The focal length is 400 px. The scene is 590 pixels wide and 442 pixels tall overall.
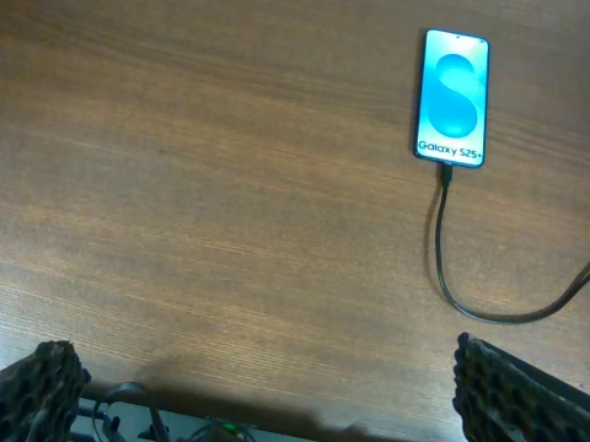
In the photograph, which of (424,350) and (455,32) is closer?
(424,350)

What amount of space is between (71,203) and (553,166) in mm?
502

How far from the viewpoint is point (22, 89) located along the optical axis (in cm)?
38.1

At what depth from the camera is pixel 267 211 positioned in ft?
1.284

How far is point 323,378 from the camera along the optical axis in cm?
36.6

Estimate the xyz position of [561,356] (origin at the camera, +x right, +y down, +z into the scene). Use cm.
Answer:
(26.1, 13.4, 40.5)

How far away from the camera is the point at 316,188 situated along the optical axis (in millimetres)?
404

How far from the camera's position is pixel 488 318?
402 millimetres

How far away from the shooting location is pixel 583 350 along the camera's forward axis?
0.409m

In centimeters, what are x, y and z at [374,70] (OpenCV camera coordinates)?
(8.6, -16.5, 44.2)

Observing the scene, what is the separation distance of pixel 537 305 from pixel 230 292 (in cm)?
30.7

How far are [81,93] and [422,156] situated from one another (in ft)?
1.160

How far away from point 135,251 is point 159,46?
21.8cm

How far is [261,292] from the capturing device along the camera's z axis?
374 mm

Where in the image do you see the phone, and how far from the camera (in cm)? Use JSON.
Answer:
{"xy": [452, 97], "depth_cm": 44.0}

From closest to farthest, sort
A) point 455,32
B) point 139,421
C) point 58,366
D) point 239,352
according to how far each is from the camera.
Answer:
point 58,366 → point 139,421 → point 239,352 → point 455,32

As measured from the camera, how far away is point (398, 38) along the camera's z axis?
456 millimetres

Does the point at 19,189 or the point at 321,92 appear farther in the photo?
the point at 321,92
